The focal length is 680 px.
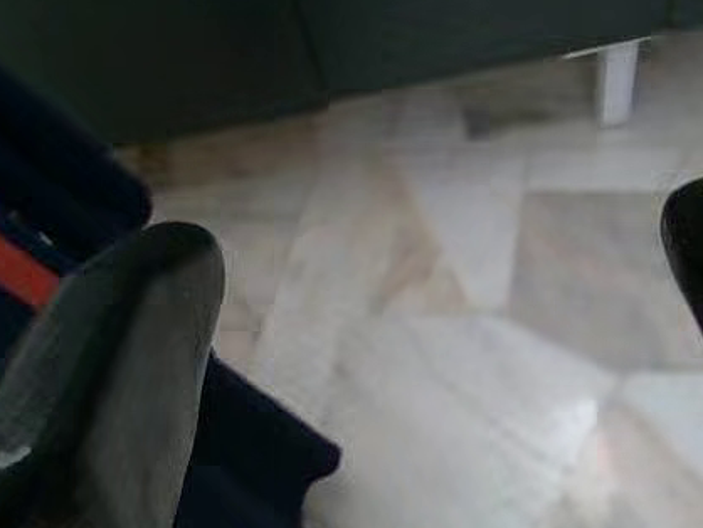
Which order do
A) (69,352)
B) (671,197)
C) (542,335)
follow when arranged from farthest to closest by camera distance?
(542,335), (671,197), (69,352)

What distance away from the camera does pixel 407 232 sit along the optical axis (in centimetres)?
90.4

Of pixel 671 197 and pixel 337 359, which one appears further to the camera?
pixel 337 359

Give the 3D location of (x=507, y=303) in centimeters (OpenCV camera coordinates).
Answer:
(19.1, 4.8, 81.6)

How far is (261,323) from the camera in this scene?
34.95 inches

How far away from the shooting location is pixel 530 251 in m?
0.844

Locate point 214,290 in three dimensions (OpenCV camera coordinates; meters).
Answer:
(-0.020, 0.004, 0.099)

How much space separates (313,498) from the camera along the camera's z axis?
2.470 ft

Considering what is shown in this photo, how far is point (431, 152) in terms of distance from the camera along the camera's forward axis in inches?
37.93

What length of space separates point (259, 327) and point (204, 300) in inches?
31.58

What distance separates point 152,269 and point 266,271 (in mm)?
856

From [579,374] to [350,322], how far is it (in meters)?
0.283

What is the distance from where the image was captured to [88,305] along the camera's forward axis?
0.068 metres

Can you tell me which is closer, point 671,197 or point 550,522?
point 671,197

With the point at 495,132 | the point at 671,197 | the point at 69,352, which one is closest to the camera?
the point at 69,352

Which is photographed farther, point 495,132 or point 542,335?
point 495,132

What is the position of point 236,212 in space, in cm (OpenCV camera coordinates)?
(-16.5, -7.4, 99.4)

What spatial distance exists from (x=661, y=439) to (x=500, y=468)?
0.170 metres

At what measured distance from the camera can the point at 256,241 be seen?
3.144 feet

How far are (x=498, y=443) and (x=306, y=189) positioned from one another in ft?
1.489

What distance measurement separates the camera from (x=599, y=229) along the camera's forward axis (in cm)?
83.5

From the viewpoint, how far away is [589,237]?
83.2 centimetres

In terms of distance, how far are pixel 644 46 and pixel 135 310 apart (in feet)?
3.464
